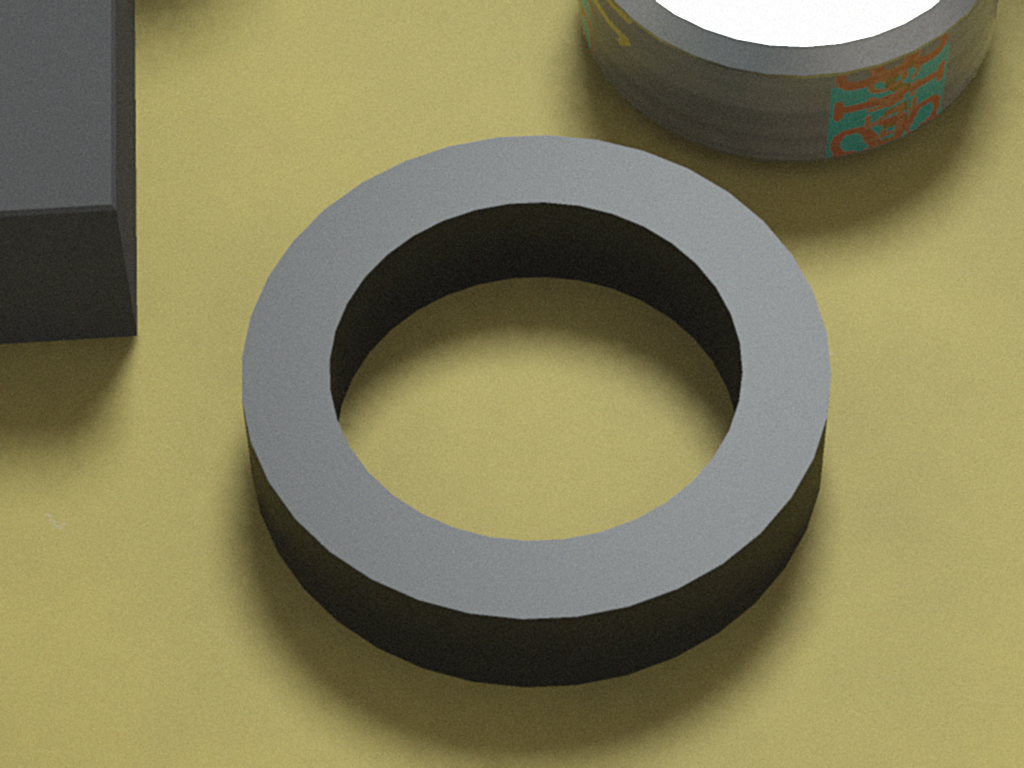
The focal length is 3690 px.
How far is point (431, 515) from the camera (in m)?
0.688
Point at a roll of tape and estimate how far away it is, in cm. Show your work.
Location: (536, 586)
Opposite edges: (243, 411), (827, 411)
Span in the image = 827 - 243 = 584 px
Actual span ≈ 10.6 cm
Depth = focal length × actual span / span in the image = 3690 × 10.6 / 584 = 67.0 cm
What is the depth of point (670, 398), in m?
0.703
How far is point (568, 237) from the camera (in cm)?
70.8
